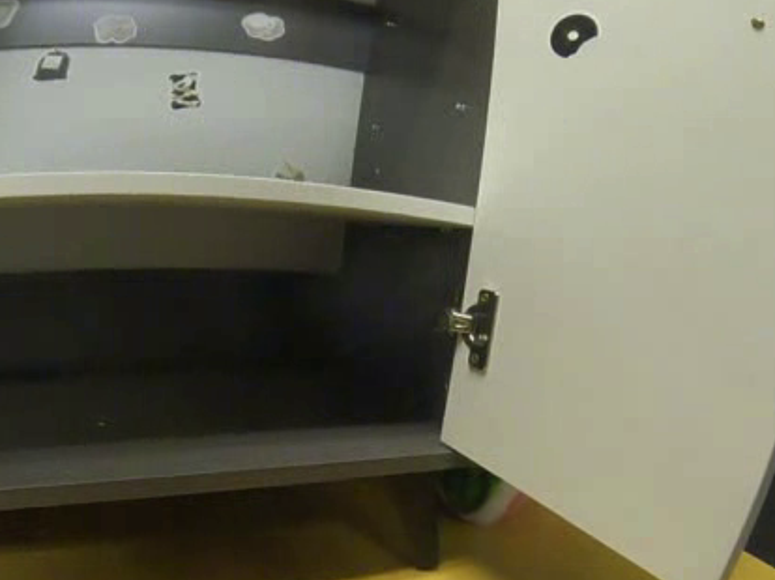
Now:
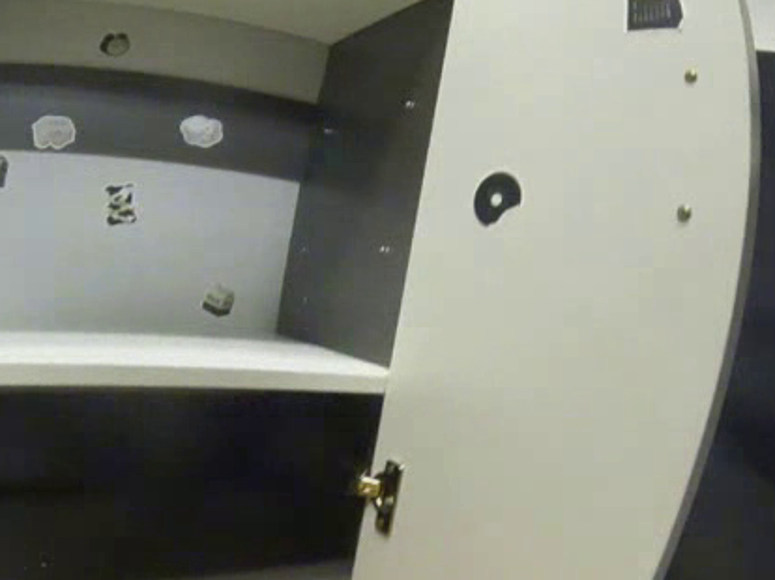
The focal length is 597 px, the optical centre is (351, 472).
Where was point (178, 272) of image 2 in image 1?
[246, 151]
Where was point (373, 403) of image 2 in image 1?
[461, 238]
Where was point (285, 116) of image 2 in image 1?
[345, 15]
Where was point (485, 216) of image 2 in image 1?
[563, 50]
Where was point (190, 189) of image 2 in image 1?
[254, 77]
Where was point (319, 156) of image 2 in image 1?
[380, 49]
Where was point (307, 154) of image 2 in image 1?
[369, 47]
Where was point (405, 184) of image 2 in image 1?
[475, 48]
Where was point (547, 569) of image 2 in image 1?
[673, 373]
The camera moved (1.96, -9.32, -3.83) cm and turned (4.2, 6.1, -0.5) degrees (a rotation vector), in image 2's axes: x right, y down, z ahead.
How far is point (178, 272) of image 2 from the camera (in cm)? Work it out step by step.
Match in image 1: (246, 151)
Lens distortion: too large to triangulate
Depth by eye ≈ 57.2 cm
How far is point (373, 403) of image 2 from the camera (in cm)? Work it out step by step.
Match in image 1: (461, 238)
Lens distortion: too large to triangulate
Depth by eye ≈ 46.1 cm
